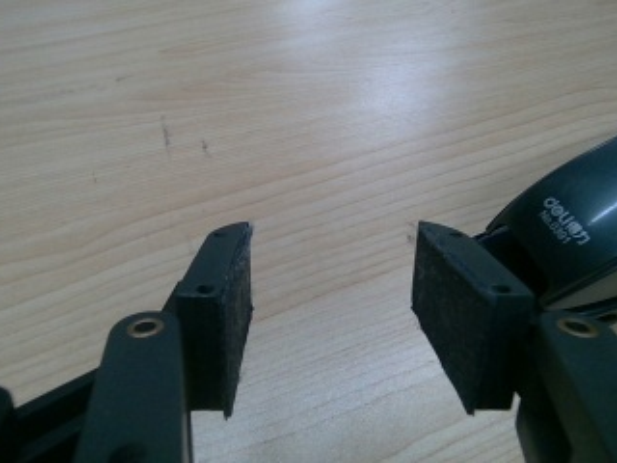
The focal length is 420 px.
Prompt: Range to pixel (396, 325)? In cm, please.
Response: About 17.7 centimeters from the camera.

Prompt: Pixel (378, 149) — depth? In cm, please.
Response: 24.5 centimeters from the camera.

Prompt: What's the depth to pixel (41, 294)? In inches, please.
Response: Around 7.1 inches.

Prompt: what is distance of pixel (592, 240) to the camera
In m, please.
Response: Roughly 0.144 meters.

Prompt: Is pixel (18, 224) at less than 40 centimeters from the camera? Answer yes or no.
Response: Yes

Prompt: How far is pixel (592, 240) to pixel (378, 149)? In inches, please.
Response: Looks like 4.9 inches.

